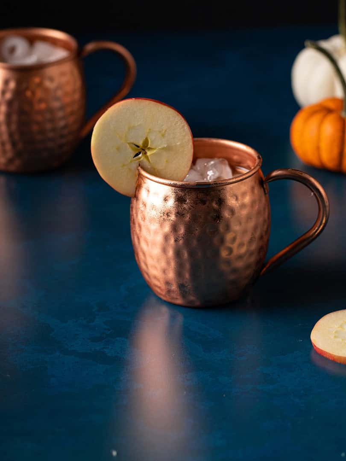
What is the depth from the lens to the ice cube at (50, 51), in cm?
127.3
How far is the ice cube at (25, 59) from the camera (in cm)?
125.6
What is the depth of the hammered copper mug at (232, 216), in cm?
99.4
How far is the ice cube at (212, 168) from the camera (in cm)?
103.2
